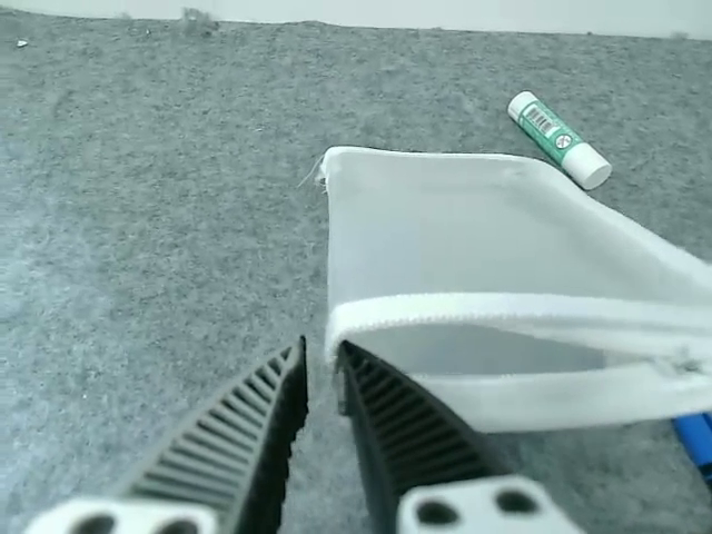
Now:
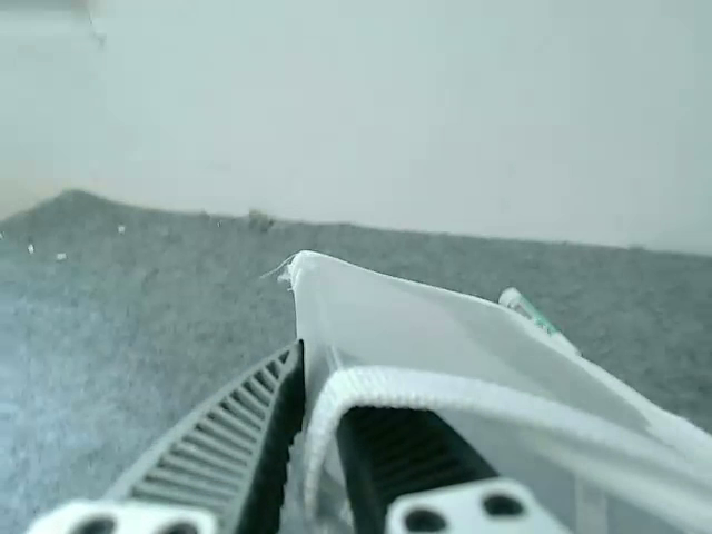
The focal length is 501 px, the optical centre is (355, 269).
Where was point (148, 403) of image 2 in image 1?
[72, 257]
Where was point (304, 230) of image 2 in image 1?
[259, 34]
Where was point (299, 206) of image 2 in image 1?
[250, 0]
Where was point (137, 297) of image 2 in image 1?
[47, 127]
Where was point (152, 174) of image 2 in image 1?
out of view
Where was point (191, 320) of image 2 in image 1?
[120, 153]
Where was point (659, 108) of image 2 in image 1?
out of view
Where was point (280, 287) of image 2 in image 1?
[232, 106]
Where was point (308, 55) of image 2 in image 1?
out of view
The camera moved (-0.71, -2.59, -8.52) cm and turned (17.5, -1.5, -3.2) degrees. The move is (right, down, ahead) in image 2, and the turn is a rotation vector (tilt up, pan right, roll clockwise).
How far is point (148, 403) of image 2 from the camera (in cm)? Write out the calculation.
In image 1: (72, 257)
Lens distortion: small
Corrected for the turn = (72, 257) rotated by (-17.5, 1.5, 3.2) degrees = (76, 397)
Parallax in x = 76 − 148 = -72 px
Pixels from centre = 76 − 355 = -279 px
Depth = (focal length × move right − pixels from centre × move ahead) ÷ parallax = (501 × (-0.71) − (-279) × (-8.52)) ÷ (-72) = (-355.71 − 2377.08) ÷ (-72) = -2732.79 ÷ (-72) = 38.0 cm
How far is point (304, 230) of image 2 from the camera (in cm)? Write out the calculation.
In image 1: (259, 34)
Lens distortion: small
Corrected for the turn = (259, 34) rotated by (-17.5, 1.5, 3.2) degrees = (288, 198)
Parallax in y = 198 − 230 = -32 px
Pixels from centre = 198 − 269 = -71 px
Depth = (focal length × move down − pixels from centre × move ahead) ÷ parallax = (501 × (-2.59) − (-71) × (-8.52)) ÷ (-32) = (-1297.59 − 604.92) ÷ (-32) = -1902.51 ÷ (-32) = 59.5 cm
